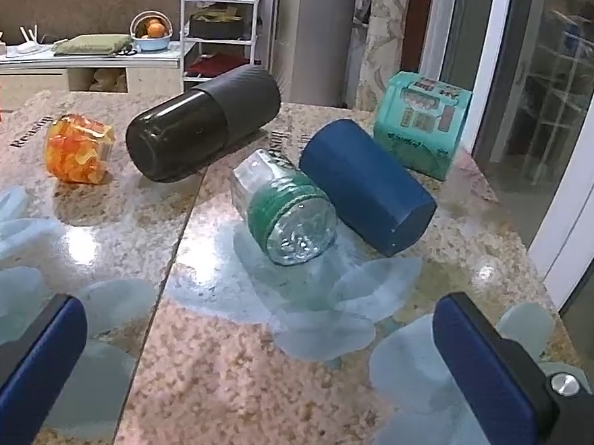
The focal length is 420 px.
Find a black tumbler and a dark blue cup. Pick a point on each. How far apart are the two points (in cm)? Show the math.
Black tumbler: pixel (203, 125), depth ≈ 40.2 cm
Dark blue cup: pixel (365, 186), depth ≈ 33.0 cm
Offset in the image plane ≈ 15.3 cm
Depth offset = 40.2 - 33.0 = 7.2 cm
Distance = √(offset in the image plane² + depth offset²) = √(15.3² + 7.2²) = 16.9 cm
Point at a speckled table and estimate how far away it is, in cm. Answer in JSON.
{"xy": [225, 394], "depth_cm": 22.2}
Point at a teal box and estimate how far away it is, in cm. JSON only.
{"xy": [422, 124], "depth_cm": 40.3}
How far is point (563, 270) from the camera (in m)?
0.657
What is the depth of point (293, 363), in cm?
24.3
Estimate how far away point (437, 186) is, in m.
0.428
